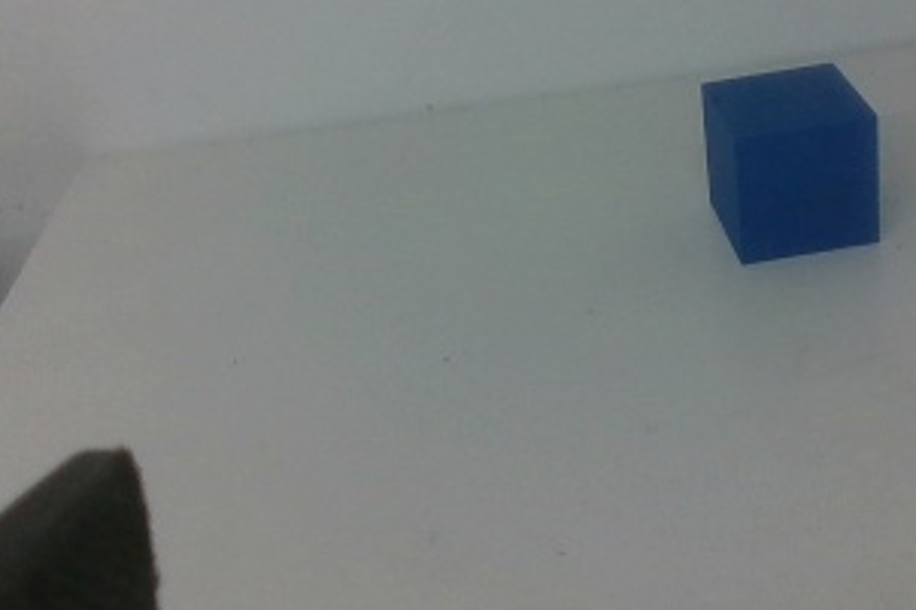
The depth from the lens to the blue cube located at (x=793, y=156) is 0.47 meters.
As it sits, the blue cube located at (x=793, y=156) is 0.05 meters tall.
